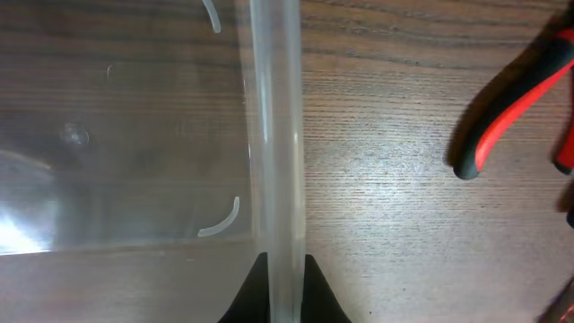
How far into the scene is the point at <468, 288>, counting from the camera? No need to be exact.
25 cm
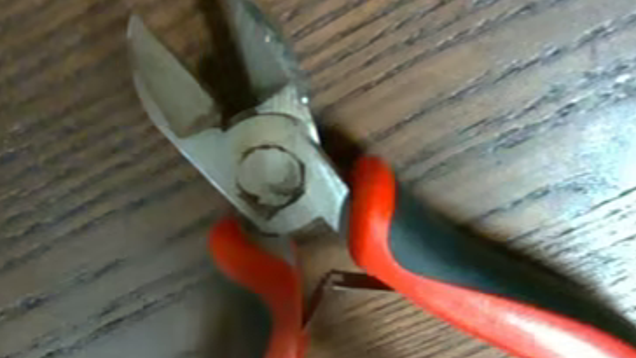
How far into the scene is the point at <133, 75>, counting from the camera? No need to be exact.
7 cm
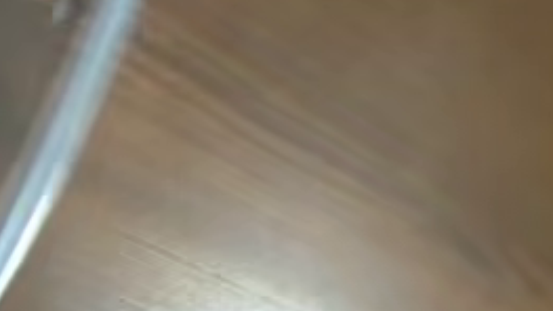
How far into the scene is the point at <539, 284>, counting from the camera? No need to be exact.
40 cm
